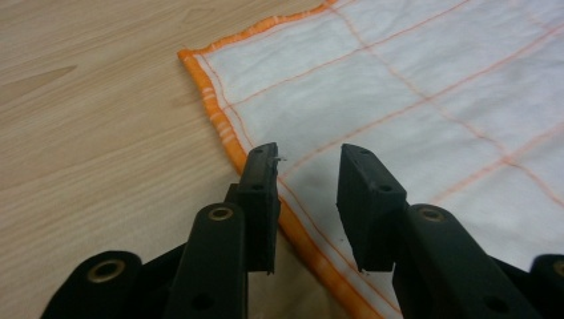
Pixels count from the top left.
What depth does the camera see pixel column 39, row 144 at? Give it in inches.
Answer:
5.2
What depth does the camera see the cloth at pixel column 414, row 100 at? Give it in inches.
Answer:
5.6
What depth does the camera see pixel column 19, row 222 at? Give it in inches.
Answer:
4.5
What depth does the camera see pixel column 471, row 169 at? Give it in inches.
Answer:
4.9
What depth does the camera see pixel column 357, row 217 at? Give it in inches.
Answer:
3.2
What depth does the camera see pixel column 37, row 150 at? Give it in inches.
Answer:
5.1
